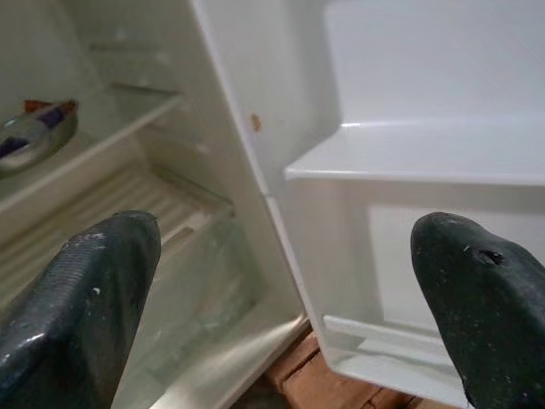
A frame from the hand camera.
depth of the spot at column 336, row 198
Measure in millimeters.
431 millimeters
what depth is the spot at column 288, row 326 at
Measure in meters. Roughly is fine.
0.67 meters
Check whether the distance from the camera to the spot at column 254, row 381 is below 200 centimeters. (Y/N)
Y
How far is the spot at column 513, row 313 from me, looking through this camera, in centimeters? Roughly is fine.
7 centimeters
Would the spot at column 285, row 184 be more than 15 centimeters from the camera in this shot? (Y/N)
Y
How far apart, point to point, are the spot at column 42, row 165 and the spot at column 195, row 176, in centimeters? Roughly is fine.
23 centimeters
